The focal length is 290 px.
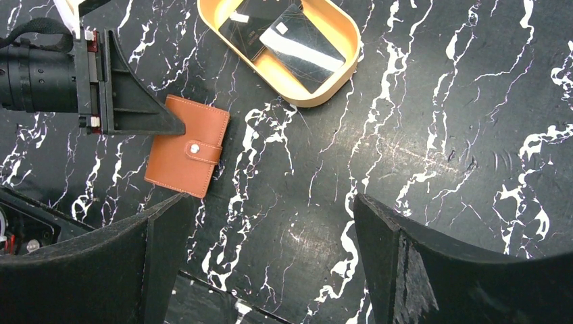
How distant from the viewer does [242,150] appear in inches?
13.72

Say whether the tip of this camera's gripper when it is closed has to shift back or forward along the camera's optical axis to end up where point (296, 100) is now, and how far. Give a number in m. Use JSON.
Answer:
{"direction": "forward", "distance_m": 0.153}

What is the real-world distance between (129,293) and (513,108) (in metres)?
0.355

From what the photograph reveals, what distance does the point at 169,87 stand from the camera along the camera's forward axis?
374 millimetres

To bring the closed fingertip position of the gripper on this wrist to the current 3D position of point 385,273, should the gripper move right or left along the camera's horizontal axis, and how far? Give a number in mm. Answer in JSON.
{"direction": "right", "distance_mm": 42}

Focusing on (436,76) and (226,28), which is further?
(226,28)

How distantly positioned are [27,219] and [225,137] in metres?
0.312

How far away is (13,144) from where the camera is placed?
424mm

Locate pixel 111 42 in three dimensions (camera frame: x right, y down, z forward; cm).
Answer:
(-16.9, -11.8, 28.0)

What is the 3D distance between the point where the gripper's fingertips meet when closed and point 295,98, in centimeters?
17.4

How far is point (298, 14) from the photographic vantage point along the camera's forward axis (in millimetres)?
319

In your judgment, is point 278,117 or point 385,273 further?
point 278,117

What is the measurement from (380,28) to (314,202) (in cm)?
20.7

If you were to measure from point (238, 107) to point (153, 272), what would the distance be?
0.274 meters

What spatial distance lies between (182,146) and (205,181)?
4.8cm

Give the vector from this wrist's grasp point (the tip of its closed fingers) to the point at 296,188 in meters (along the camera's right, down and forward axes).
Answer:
(0.018, 0.009, 0.183)

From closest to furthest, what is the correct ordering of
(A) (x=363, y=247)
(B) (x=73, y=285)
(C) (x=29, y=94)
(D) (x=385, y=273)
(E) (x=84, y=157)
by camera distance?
(B) (x=73, y=285) → (D) (x=385, y=273) → (A) (x=363, y=247) → (C) (x=29, y=94) → (E) (x=84, y=157)

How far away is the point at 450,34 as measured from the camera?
30.7 cm

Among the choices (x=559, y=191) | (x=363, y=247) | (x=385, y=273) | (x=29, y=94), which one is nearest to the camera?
(x=385, y=273)

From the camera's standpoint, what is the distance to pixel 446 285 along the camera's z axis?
0.207 feet

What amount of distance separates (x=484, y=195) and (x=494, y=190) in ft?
0.037

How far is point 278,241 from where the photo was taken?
0.333m

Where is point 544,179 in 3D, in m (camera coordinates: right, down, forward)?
(0.250, 0.014, 0.281)

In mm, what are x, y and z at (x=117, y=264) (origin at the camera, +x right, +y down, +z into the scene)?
(-46, 27, 79)

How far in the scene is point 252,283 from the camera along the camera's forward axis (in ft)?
1.105

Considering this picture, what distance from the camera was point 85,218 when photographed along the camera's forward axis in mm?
391

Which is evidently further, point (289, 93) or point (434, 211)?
point (289, 93)
